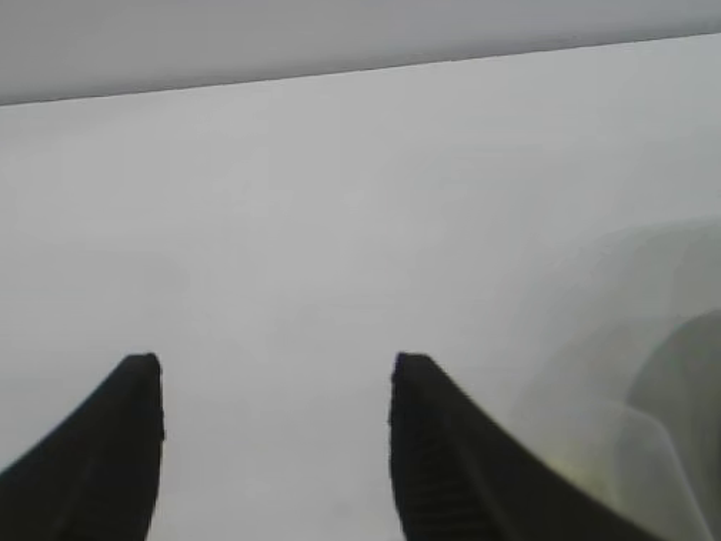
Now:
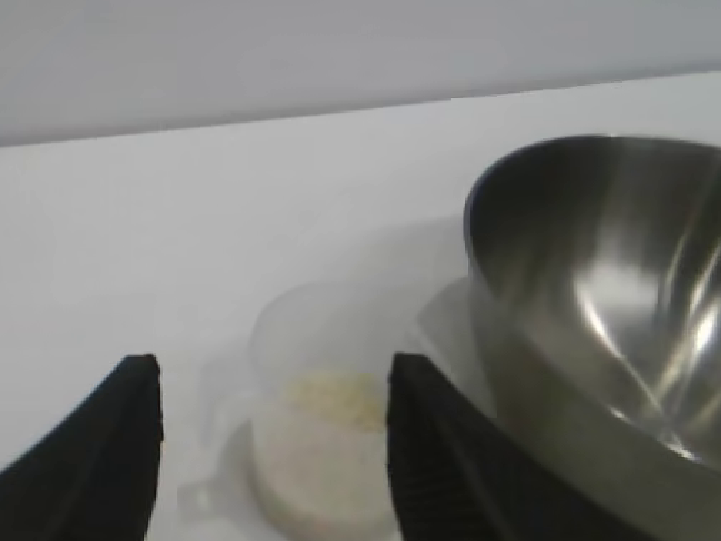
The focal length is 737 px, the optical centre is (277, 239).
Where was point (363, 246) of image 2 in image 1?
[586, 252]
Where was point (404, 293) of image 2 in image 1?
[630, 324]
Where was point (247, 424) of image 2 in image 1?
hidden
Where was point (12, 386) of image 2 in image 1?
[230, 400]
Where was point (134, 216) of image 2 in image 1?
[339, 190]
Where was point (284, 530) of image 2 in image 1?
out of view
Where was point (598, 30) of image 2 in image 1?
out of view
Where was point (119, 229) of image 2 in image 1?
[323, 207]
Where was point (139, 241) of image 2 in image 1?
[344, 226]
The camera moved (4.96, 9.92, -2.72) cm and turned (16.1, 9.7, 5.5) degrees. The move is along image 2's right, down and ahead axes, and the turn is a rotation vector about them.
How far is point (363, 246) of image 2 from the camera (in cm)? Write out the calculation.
In image 1: (586, 252)
Lens distortion: small
With the camera's turn undone = (586, 252) rotated by (-16.1, -9.7, -5.5) degrees = (466, 435)
Parallax in y = 435 − 246 = 189 px
Pixels from centre = 435 − 239 = 196 px
Depth = (focal length × move down − pixels from centre × move ahead) ÷ parallax = (737 × 9.92 − 196 × (-2.72)) ÷ 189 = (7311.04 − (-533.12)) ÷ 189 = 7844.16 ÷ 189 = 41.5 cm
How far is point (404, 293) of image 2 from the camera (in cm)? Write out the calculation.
In image 1: (630, 324)
Lens distortion: small
With the camera's turn undone = (630, 324) rotated by (-16.1, -9.7, -5.5) degrees = (520, 504)
Parallax in y = 504 − 293 = 211 px
Pixels from centre = 504 − 239 = 265 px
Depth = (focal length × move down − pixels from centre × move ahead) ÷ parallax = (737 × 9.92 − 265 × (-2.72)) ÷ 211 = (7311.04 − (-720.8)) ÷ 211 = 8031.84 ÷ 211 = 38.1 cm
